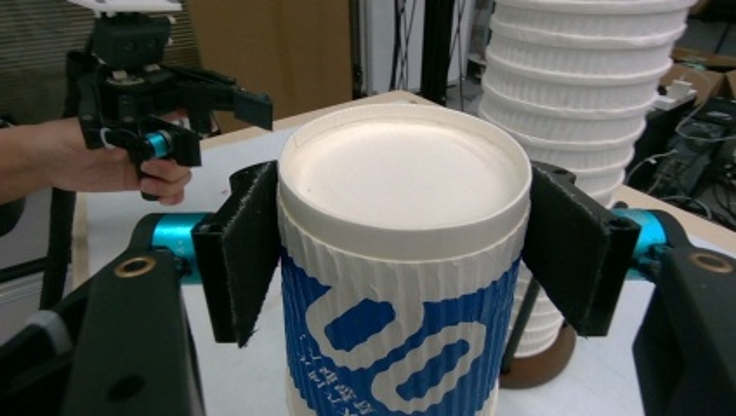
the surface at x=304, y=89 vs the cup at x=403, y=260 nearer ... The cup at x=403, y=260
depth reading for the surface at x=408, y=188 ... 0.08 m
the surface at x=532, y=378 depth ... 0.24 m
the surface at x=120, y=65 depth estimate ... 0.27 m
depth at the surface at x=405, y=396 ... 0.09 m
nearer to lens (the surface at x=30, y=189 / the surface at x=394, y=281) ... The surface at x=394, y=281
